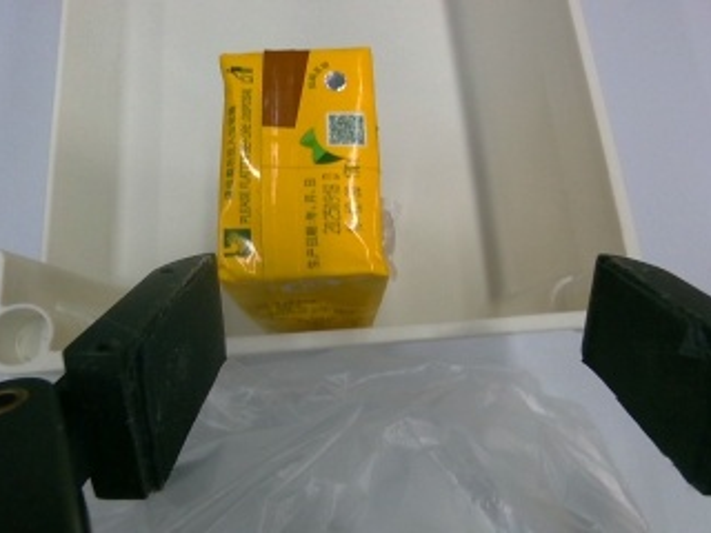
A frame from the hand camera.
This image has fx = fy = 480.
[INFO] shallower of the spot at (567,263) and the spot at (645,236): The spot at (567,263)
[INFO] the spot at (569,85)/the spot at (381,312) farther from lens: The spot at (381,312)
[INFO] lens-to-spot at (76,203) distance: 8 inches
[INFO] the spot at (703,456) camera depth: 3 inches
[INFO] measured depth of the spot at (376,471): 7 inches
